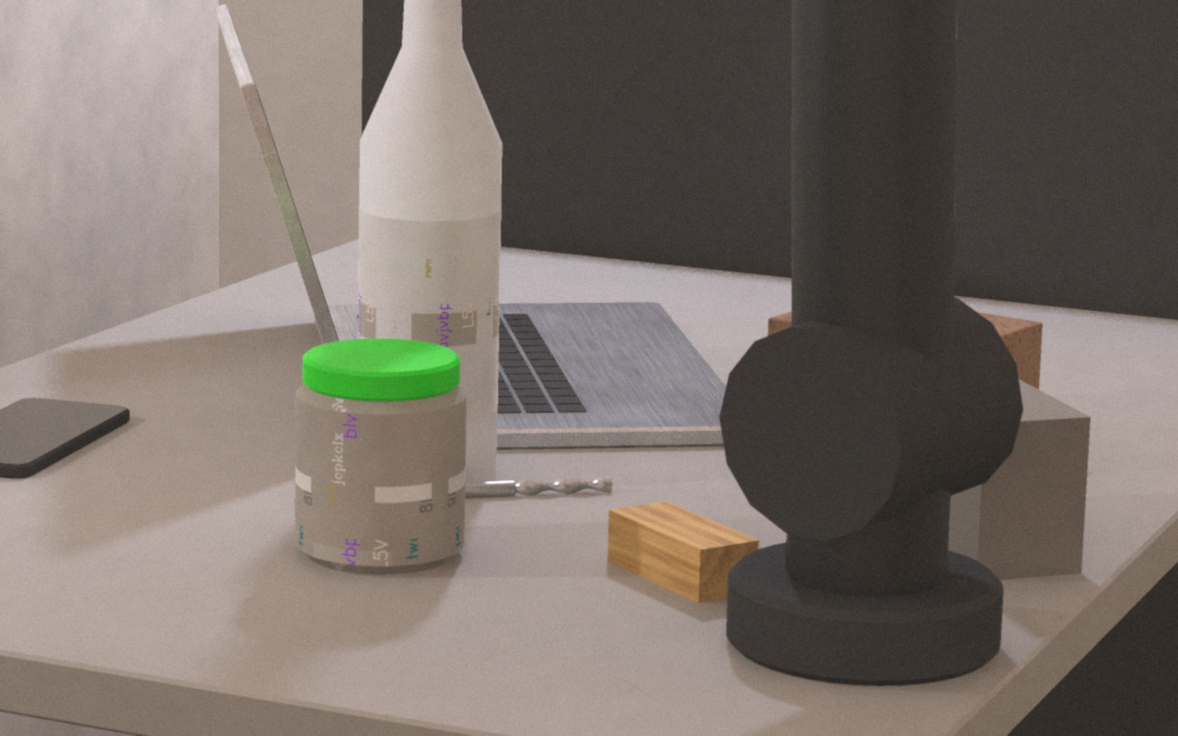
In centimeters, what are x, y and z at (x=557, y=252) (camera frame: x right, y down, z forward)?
(-2.3, -8.4, 249.1)

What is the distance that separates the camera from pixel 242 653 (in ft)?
5.12

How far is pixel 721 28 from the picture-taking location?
2.40 meters

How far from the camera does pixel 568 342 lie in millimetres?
2148

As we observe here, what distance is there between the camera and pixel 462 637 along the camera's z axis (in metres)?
1.59

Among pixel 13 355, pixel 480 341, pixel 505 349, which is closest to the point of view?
pixel 480 341

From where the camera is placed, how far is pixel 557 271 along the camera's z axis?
242.4 centimetres

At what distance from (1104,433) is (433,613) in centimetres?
53.5

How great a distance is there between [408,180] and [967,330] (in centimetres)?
36.2

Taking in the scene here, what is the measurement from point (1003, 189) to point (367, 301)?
2.177 feet

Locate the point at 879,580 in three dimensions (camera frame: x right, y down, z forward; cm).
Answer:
(13.2, 9.7, 154.8)

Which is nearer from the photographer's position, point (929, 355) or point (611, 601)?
point (929, 355)

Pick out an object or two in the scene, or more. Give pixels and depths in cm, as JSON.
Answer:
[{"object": "jar", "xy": [380, 456], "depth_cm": 166.8}]

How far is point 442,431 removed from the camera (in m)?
1.68

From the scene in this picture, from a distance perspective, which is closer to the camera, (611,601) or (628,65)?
(611,601)

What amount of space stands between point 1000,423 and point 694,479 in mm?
339

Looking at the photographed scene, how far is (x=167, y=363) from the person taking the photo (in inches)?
83.42

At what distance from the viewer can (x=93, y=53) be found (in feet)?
7.97
